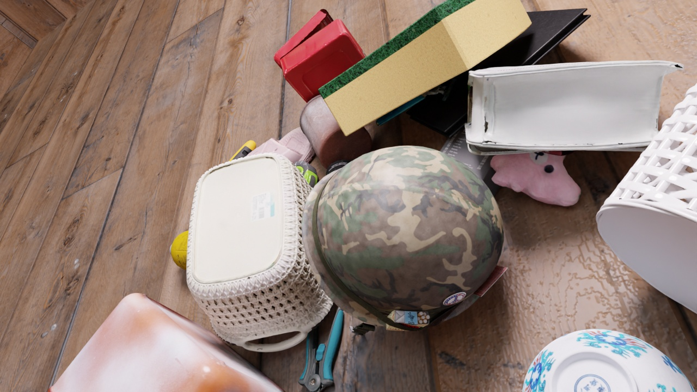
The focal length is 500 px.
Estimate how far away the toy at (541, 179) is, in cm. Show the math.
Edge pixels: (492, 177), (580, 193)
Real size ≈ 10.5 cm
Size in the image = √((580 − 492)² + (193 − 177)²) = 89 px
Distance from the camera = focal length × real size ÷ size in the image = 500 × 10.5 ÷ 89 = 59.0 cm
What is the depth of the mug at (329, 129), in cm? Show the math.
Edge pixels: (316, 96), (352, 160)
Real size ≈ 11.8 cm
Size in the image = √((352 − 316)² + (160 − 96)²) = 73 px
Distance from the camera = focal length × real size ÷ size in the image = 500 × 11.8 ÷ 73 = 80.8 cm
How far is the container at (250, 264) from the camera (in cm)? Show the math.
Edge pixels: (259, 154), (260, 352)
Real size ≈ 26.5 cm
Size in the image = √((260 − 259)² + (352 − 154)²) = 198 px
Distance from the camera = focal length × real size ÷ size in the image = 500 × 26.5 ÷ 198 = 66.9 cm
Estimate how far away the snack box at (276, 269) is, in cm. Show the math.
Edge pixels: (284, 222), (284, 309)
Real size ≈ 13.4 cm
Size in the image = 309 − 222 = 87 px
Distance from the camera = focal length × real size ÷ size in the image = 500 × 13.4 ÷ 87 = 77.0 cm
